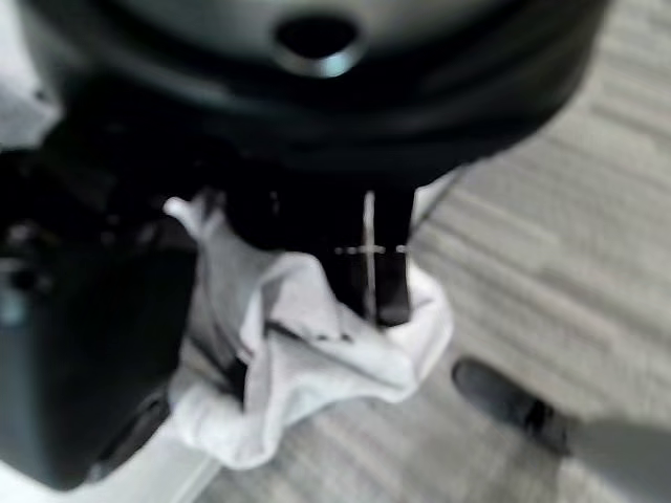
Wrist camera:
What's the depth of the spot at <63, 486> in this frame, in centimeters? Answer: The camera is 6.1cm from the spot at <63, 486>.
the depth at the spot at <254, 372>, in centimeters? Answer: Estimated at 9.8cm.
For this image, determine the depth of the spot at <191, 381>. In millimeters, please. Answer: About 96mm.
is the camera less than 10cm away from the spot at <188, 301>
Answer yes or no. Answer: Yes.
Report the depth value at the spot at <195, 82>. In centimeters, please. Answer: 5.5cm from the camera.
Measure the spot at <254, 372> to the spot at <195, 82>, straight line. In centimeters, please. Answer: Around 7.8cm, point to point.
